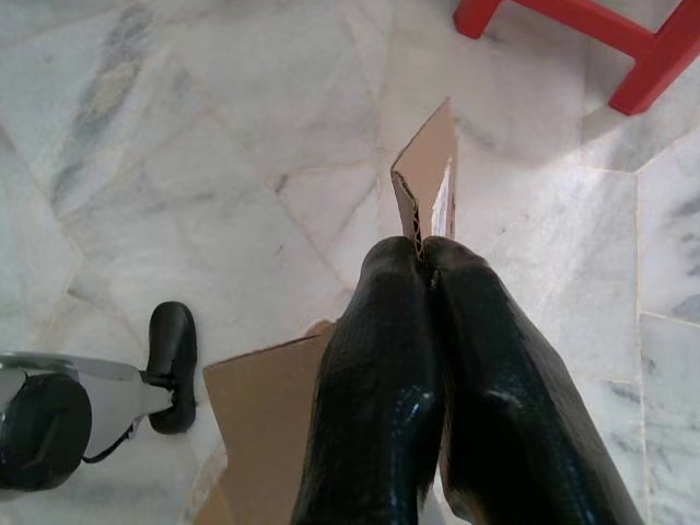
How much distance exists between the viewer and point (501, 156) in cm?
72.1

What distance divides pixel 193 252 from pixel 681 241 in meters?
0.778

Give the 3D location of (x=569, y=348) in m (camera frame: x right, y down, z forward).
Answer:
(0.341, 0.142, 0.684)

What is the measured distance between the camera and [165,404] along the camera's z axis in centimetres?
62.1

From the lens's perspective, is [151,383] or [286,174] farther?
[286,174]

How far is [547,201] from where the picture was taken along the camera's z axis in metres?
0.711

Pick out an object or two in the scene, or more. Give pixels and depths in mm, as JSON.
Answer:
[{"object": "marble floor", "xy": [198, 131], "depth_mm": 743}]

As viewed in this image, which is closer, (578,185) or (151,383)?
(151,383)

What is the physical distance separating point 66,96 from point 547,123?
81.9 centimetres

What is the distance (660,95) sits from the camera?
2.269ft

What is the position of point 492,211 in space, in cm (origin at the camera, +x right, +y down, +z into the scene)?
(23.0, -7.2, 71.0)

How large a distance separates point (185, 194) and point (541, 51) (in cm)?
64.2

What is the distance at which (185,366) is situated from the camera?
2.162ft

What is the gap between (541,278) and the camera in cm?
69.7

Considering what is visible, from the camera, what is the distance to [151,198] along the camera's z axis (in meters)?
0.730

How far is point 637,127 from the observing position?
2.386 feet

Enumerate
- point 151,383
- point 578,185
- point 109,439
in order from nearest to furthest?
point 109,439 → point 151,383 → point 578,185

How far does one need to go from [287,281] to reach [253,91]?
0.328 m
